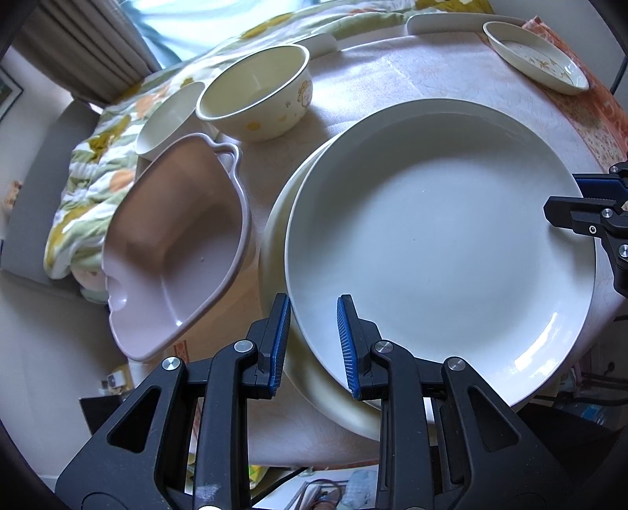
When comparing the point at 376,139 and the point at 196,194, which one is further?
the point at 196,194

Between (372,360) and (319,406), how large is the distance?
0.154 feet

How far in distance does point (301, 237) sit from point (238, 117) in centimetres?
10.7

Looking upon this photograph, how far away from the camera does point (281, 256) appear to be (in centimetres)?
13.2

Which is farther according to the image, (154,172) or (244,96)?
(244,96)

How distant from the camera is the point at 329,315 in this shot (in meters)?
0.119

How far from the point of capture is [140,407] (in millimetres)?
44

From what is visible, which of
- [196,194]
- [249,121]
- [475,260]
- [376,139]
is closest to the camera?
[475,260]

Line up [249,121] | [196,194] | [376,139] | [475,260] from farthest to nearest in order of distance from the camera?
[196,194] → [249,121] → [376,139] → [475,260]

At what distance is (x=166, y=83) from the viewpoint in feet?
2.662

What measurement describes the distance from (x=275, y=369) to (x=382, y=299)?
75mm

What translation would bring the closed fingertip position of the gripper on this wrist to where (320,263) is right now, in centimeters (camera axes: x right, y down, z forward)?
(0.4, -2.2, 0.0)

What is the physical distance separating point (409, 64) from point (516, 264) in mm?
234

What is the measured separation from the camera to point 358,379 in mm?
64

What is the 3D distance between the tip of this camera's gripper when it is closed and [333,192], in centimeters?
6.3

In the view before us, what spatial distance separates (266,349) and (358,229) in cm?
8.8

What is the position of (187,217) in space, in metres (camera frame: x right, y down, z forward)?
(-0.120, -0.021, 0.206)

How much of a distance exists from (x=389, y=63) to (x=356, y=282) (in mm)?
246

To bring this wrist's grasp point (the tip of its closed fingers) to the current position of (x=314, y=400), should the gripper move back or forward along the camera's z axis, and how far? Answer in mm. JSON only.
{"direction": "back", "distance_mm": 35}

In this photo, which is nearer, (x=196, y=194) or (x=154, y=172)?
(x=154, y=172)

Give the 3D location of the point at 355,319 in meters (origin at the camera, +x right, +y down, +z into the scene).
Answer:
(0.016, 0.032, 0.092)

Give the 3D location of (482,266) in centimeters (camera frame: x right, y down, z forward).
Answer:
(9.6, 1.5, 11.2)

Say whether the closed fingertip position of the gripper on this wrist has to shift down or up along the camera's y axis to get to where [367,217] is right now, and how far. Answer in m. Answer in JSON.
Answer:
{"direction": "up", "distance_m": 0.048}

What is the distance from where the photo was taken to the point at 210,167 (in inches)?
6.78

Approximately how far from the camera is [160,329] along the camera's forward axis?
0.499 ft

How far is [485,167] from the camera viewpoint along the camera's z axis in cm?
12.1

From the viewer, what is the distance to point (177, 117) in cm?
24.8
